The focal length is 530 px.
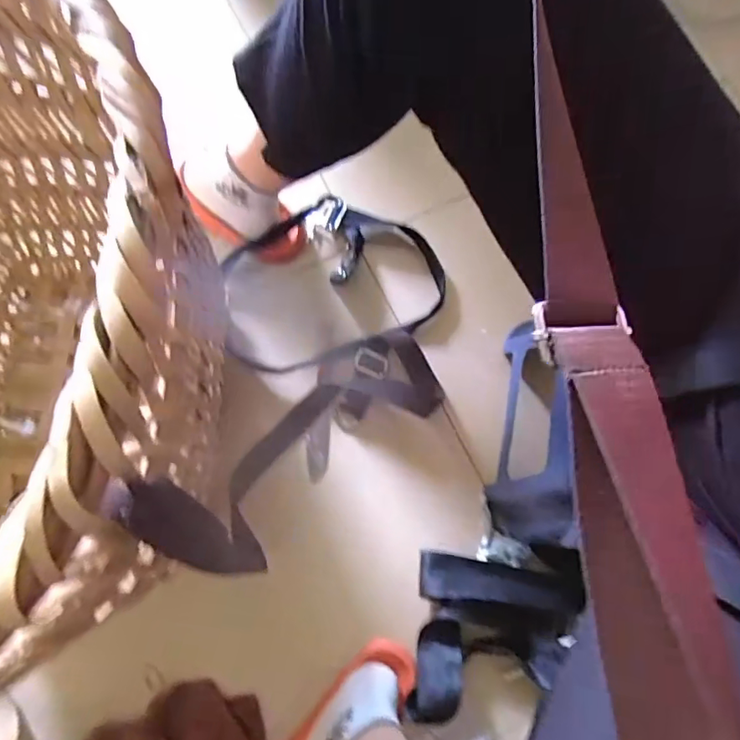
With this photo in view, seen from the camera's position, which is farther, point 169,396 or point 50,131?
point 50,131

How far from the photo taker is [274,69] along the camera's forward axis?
0.443m

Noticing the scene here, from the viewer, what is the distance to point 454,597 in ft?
1.914

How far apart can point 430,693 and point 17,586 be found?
1.582 feet

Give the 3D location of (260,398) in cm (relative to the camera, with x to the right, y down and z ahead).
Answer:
(-14.6, 3.9, 70.8)

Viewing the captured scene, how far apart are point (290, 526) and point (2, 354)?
1.317 feet

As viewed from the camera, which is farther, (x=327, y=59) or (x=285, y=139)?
(x=285, y=139)

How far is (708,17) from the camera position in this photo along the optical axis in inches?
32.13

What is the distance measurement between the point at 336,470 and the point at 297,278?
258 millimetres

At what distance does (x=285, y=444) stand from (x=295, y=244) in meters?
0.264

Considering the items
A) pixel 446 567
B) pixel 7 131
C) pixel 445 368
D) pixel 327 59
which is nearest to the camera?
pixel 327 59

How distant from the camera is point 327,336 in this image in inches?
26.74

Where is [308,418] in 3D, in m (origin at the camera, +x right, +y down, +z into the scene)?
(-0.076, 0.061, 0.657)

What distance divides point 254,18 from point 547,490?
823mm

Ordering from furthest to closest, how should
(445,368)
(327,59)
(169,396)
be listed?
(445,368), (327,59), (169,396)

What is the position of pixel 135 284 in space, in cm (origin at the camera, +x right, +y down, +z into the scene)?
(-10.3, -3.8, 23.2)

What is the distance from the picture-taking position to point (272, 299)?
68.7 cm

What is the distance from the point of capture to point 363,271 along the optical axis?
70.0cm

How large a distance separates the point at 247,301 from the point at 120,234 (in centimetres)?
44.9

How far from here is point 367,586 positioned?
26.31 inches

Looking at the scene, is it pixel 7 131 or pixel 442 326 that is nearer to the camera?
pixel 7 131

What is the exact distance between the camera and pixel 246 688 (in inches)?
23.87

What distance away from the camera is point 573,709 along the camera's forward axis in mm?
343
